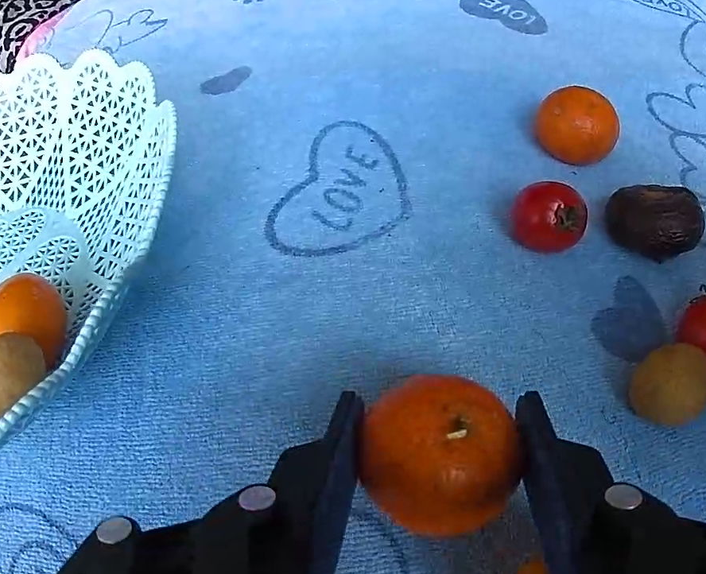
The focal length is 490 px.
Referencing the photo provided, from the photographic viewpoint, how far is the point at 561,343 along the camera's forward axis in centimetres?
15.3

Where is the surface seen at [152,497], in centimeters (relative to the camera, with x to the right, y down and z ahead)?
(-6.4, 6.3, 13.1)

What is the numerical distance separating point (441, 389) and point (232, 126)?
0.621ft

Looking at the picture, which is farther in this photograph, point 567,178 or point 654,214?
point 567,178

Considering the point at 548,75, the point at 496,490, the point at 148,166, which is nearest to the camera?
the point at 496,490

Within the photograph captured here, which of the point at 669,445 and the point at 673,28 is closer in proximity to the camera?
the point at 669,445

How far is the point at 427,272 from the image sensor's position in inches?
6.93

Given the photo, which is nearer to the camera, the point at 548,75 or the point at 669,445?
the point at 669,445

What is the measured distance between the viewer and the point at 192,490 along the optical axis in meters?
0.133

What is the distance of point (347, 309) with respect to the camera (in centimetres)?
16.9

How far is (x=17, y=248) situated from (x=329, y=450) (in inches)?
7.65

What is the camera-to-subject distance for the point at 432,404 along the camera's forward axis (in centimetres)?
10.2

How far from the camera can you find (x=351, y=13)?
1.047 ft

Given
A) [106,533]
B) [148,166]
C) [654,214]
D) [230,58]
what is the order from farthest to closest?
[230,58], [148,166], [654,214], [106,533]

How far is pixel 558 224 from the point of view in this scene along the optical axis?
16.2 centimetres

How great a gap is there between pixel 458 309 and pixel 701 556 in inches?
4.63

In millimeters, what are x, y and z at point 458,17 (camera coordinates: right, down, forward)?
(70, -197, 313)

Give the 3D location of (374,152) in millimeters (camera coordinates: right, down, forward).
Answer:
(9, -62, 219)

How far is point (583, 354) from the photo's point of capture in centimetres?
15.0

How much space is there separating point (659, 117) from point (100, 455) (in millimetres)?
315

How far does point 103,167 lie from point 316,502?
19.4 cm

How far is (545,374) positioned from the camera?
0.480 ft

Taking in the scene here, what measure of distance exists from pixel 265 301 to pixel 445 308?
6.4 cm
